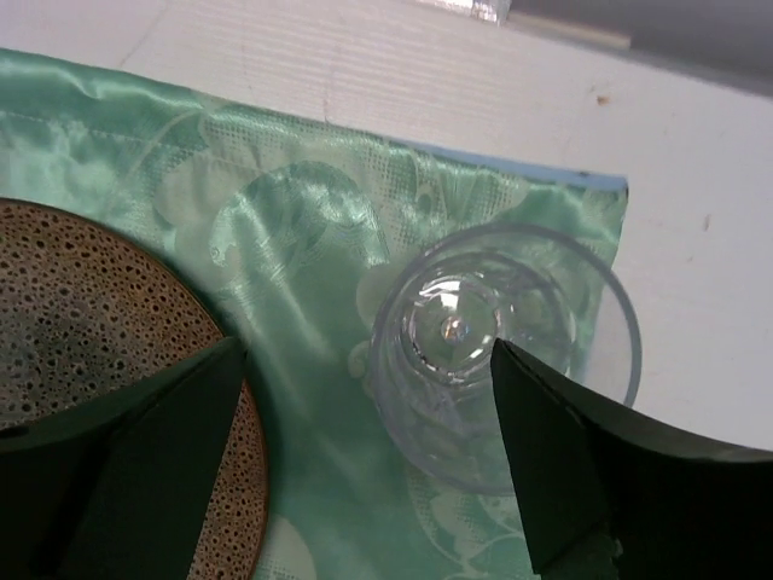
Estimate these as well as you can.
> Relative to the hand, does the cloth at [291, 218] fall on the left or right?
Left.
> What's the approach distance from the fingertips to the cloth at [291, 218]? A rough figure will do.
8 cm.
